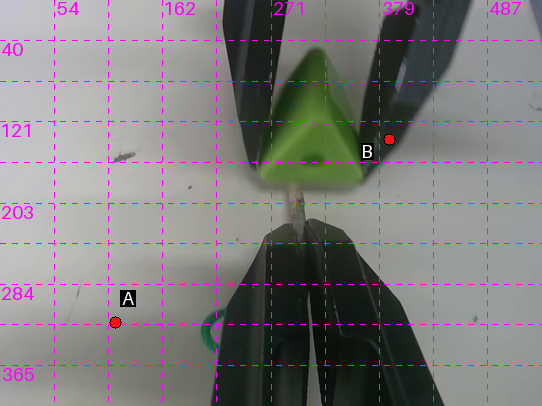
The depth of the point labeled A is 87 mm.
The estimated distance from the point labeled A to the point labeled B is 89 mm.
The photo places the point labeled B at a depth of 92 mm.
